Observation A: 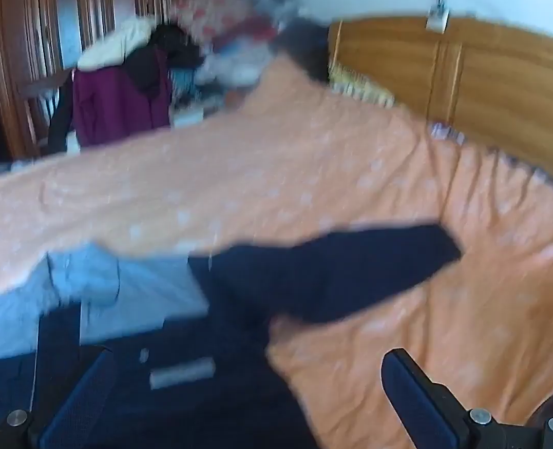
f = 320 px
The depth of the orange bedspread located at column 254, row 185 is 0.721 metres.
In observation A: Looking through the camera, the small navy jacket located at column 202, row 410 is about 0.281 metres away.
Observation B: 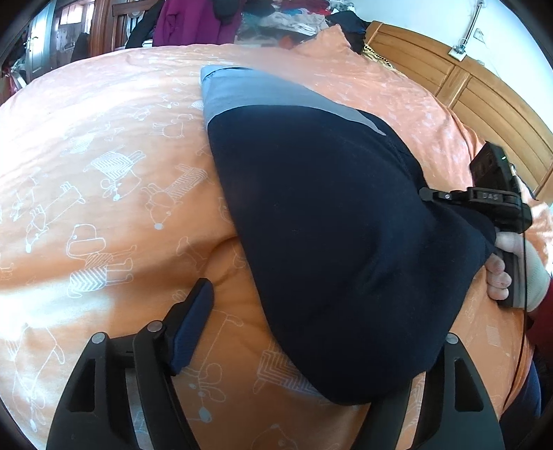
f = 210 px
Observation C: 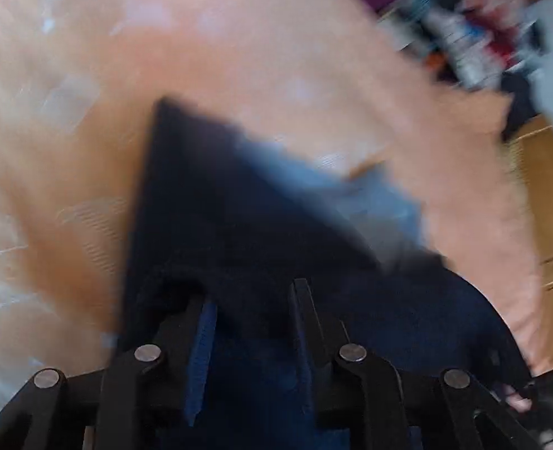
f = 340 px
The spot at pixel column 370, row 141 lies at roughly 0.344 metres from the camera.
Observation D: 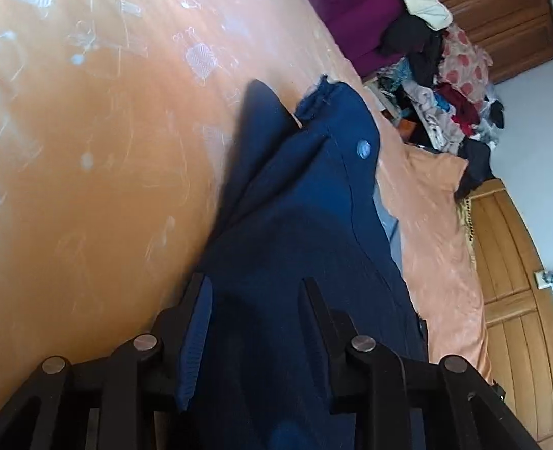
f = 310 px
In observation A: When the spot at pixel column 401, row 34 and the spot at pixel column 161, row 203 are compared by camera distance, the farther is the spot at pixel column 401, row 34.
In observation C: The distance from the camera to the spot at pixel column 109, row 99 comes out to 0.122 metres.
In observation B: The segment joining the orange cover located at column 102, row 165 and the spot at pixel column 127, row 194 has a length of 0.046 metres.
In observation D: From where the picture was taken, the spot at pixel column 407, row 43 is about 1.153 metres away.
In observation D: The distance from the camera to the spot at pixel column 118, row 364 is 0.062 metres.
